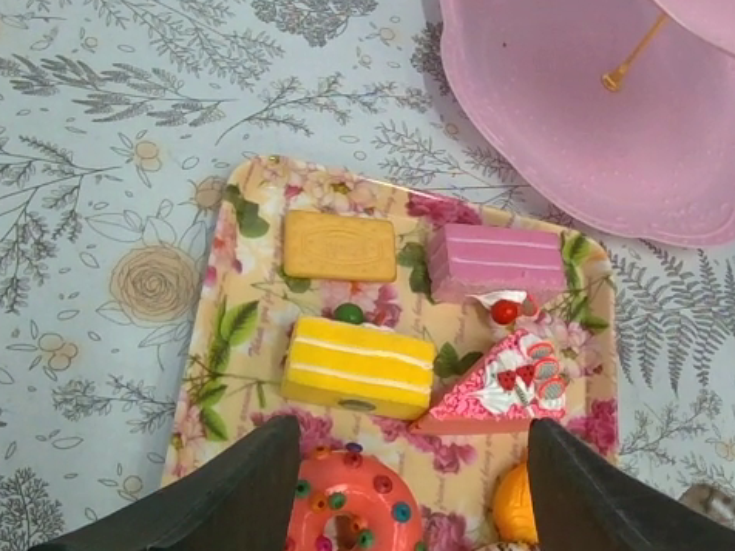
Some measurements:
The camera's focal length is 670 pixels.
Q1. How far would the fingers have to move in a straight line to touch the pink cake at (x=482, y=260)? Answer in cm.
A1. I estimate 19.5 cm.

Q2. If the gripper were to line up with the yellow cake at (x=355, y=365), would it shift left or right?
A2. Left, as far as I can tell.

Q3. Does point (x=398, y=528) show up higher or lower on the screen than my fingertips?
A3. In the photo, point (x=398, y=528) appears lower than the fingertips.

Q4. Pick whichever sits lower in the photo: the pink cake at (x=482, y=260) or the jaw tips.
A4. In the photo, the jaw tips appear lower than the pink cake at (x=482, y=260).

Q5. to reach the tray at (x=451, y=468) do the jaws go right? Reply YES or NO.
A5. YES.

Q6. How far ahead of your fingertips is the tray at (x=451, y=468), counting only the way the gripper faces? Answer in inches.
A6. Still 3.1 in.

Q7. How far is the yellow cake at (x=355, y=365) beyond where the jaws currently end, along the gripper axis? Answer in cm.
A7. The yellow cake at (x=355, y=365) is 10.0 cm ahead.

